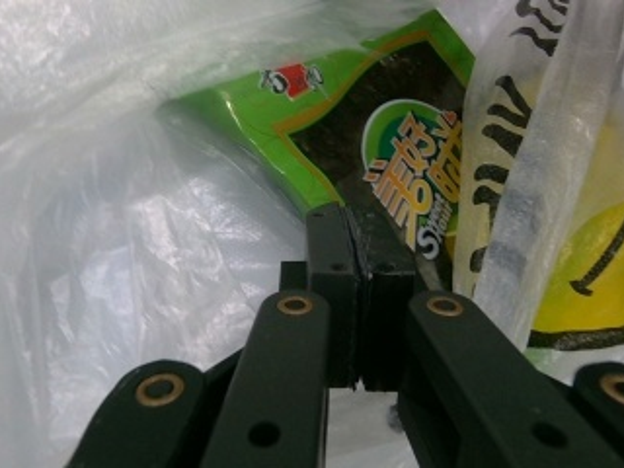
What's the depth to the spot at x=340, y=447 (millimetres)? A rough figure will do.
112 mm.
nearer the camera? the spot at x=404, y=88 or the spot at x=190, y=100
The spot at x=190, y=100.
Is the separation between the spot at x=90, y=324 and the camera under 210 mm? True or false?
True.
